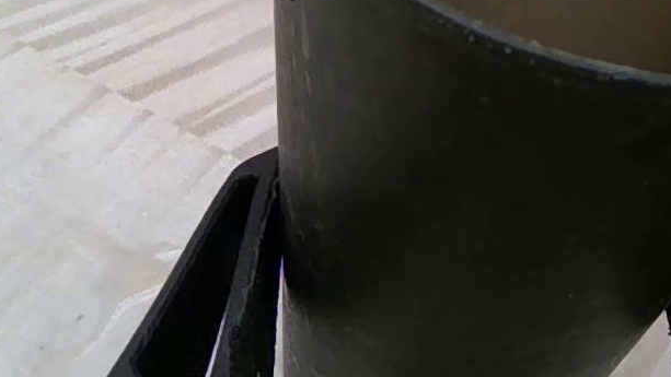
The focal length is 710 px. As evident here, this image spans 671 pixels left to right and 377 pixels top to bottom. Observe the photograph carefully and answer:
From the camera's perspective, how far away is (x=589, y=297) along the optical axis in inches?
3.40

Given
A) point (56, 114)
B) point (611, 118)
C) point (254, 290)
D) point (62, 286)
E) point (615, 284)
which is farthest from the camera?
point (56, 114)

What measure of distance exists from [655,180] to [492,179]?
16 millimetres

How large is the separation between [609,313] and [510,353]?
1.5 cm

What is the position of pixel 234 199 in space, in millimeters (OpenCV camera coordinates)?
(-16, 2, 122)

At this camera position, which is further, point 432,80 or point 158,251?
point 158,251

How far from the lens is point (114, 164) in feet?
0.713

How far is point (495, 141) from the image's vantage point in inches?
2.71

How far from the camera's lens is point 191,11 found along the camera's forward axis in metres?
0.281

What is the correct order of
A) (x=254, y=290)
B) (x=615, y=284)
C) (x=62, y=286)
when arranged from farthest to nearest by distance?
(x=62, y=286) → (x=254, y=290) → (x=615, y=284)

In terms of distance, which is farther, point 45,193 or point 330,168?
point 45,193

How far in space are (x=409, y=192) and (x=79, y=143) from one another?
166 mm

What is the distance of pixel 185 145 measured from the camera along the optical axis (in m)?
0.225

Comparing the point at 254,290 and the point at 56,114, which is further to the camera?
the point at 56,114

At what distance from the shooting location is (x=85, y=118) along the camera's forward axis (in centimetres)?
23.1

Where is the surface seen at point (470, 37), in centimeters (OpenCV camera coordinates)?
(1.2, -1.3, 6.2)

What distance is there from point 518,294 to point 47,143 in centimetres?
17.5

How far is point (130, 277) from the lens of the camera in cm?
18.8

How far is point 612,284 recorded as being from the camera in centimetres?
8.5

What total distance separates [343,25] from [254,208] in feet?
0.171

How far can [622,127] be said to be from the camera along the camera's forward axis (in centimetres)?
6.4

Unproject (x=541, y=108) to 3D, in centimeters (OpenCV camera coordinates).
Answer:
(1.9, -0.7, 6.4)
